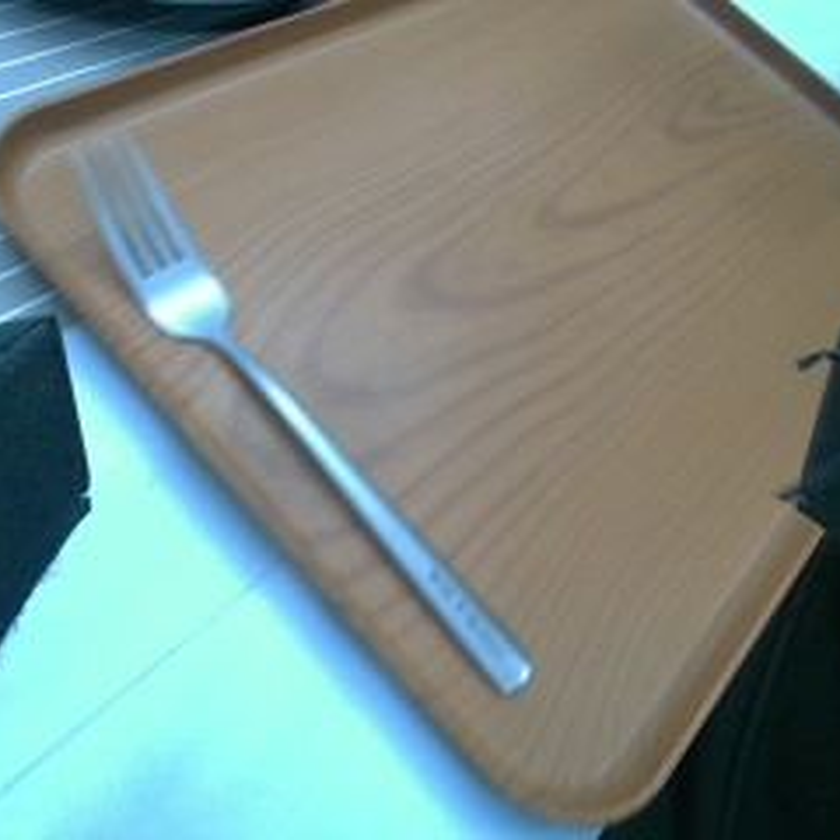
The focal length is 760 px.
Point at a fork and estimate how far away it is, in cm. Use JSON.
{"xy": [173, 281], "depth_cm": 22.8}
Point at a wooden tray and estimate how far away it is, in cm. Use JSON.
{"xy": [547, 211], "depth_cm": 29.5}
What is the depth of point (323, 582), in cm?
19.7
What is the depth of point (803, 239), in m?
0.335
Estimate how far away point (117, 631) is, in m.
0.184
